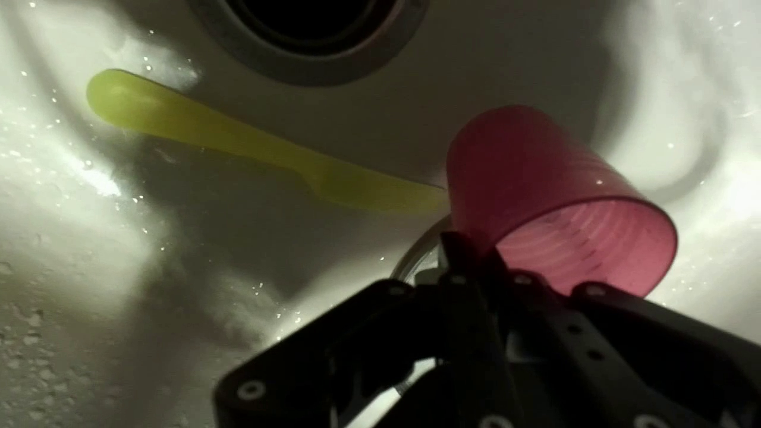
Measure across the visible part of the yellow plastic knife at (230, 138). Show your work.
Real size ~ 17.0 cm
Edge pixels: (87, 86), (430, 213)
Size in pixels = sqrt((430 - 87)**2 + (213 - 86)**2) = 366 px
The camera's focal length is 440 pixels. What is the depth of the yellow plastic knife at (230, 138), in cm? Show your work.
Depth = focal length * real size / size in pixels = 440 * 17.0 / 366 = 20.4 cm
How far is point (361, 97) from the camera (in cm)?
21.4
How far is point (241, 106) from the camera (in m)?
0.201
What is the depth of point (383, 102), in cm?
21.8
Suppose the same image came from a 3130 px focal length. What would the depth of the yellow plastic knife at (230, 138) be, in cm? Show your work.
Depth = focal length * real size / size in pixels = 3130 * 17.0 / 366 = 145.4 cm
